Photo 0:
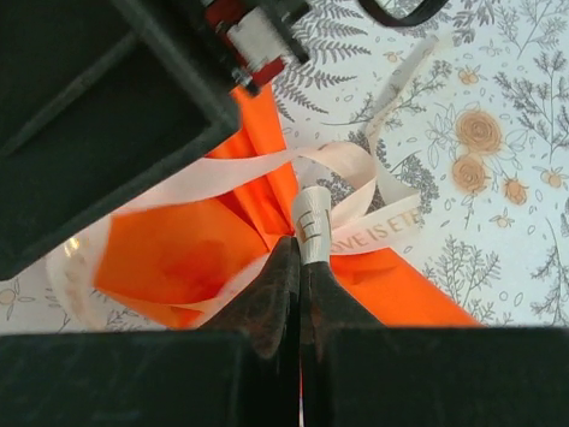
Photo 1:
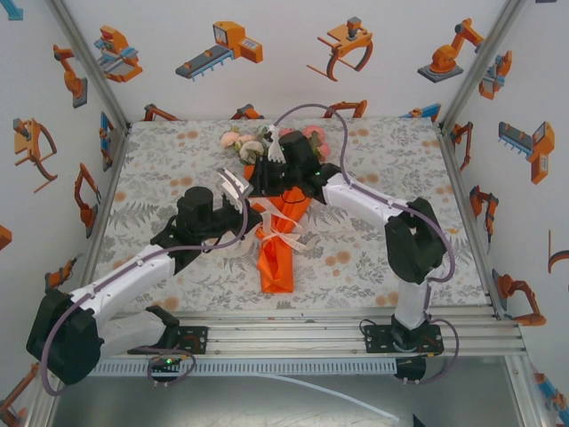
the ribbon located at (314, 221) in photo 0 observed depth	15.0 cm.
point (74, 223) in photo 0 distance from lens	11.0 cm.
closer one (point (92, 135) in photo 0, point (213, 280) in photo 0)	Point (92, 135) in photo 0.
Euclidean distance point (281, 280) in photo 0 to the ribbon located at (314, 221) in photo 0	4.5 cm.
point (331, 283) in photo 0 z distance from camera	10.6 cm.
